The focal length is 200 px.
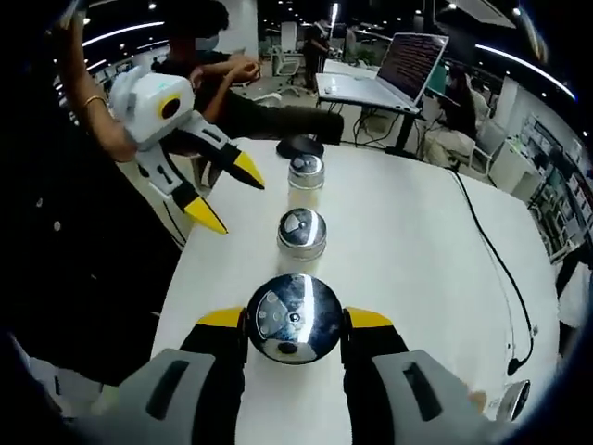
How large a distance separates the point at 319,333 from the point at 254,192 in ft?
0.985

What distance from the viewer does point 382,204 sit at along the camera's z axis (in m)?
0.337

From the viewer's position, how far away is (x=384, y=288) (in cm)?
22.9

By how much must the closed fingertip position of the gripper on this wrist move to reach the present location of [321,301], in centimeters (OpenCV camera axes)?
(0.4, -0.9, -2.1)

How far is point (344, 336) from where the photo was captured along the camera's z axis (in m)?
0.092

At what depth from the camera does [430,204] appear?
341 mm

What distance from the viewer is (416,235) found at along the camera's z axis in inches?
11.34

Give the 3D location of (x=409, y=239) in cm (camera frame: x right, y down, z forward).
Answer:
(19.0, 2.9, 28.2)

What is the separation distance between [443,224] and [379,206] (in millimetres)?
146

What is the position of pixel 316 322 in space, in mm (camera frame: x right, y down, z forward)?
(12, 55, 97)

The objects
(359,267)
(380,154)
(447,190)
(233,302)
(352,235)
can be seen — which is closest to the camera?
(233,302)

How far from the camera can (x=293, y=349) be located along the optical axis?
3.43 inches

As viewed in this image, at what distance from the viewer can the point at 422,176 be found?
410mm

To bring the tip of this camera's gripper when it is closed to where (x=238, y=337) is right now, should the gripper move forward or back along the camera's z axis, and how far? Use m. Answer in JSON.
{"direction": "back", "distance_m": 0.053}

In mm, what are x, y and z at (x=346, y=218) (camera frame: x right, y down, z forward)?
(85, -6, 312)

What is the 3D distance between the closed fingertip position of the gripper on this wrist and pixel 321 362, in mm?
109

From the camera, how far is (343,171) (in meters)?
0.405

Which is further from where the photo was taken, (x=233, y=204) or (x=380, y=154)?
(x=380, y=154)

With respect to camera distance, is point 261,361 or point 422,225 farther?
point 422,225

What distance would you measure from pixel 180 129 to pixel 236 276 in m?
0.192

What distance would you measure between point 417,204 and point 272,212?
11.31 inches

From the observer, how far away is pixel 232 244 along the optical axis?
0.911 feet

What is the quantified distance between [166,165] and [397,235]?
332 mm

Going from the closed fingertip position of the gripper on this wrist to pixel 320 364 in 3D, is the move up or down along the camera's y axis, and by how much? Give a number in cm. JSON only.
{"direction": "down", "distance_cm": 9.9}

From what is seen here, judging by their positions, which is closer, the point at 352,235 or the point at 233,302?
the point at 233,302

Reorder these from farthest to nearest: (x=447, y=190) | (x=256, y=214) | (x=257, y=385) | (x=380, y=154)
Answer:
(x=380, y=154) → (x=447, y=190) → (x=256, y=214) → (x=257, y=385)

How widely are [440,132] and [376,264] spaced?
6.155 ft
